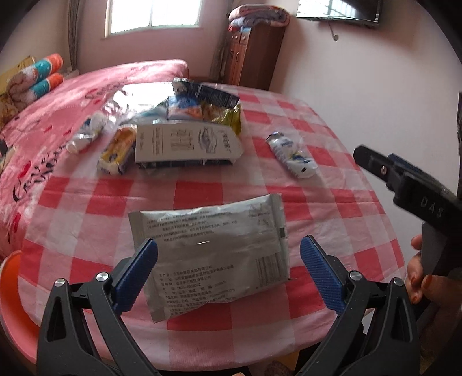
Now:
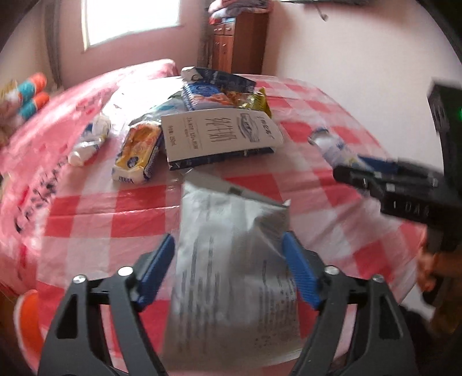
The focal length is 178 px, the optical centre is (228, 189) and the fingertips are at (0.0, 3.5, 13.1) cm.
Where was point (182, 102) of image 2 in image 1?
[165, 111]
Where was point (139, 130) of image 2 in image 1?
[123, 132]
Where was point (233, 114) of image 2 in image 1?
[197, 127]
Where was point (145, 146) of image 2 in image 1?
[124, 146]
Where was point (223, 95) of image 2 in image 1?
[198, 108]
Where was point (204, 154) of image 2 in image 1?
[164, 159]
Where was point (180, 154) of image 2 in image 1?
[144, 157]
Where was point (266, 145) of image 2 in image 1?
[222, 158]
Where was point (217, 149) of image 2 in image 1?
[175, 156]
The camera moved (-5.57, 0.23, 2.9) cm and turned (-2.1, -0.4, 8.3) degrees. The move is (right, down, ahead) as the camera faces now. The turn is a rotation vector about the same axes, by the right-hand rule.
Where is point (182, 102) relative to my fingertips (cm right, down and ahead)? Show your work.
Match in image 1: (165, 111)
Lens distortion: too large to triangulate
Estimated depth ≈ 23.5 cm
Right of the camera ≈ -6.8 cm
Down from the camera ≈ -12.8 cm
From the fingertips = (right, down, depth) - fingertips = (-6.8, -12.8, 23.5) - (0.0, 3.5, 13.1) = (-6.8, -16.3, 10.4) cm
If I closed now, would that point be between the fingertips? no
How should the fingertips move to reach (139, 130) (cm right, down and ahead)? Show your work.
Match in image 1: (123, 132)
Lens distortion: too large to triangulate
Estimated depth ≈ 18.8 cm
Right of the camera ≈ -10.8 cm
Down from the camera ≈ -7.1 cm
From the fingertips = (right, down, depth) - fingertips = (-10.8, -7.1, 18.8) - (0.0, 3.5, 13.1) = (-10.8, -10.6, 5.7) cm
If I closed now, would that point be between the fingertips? no
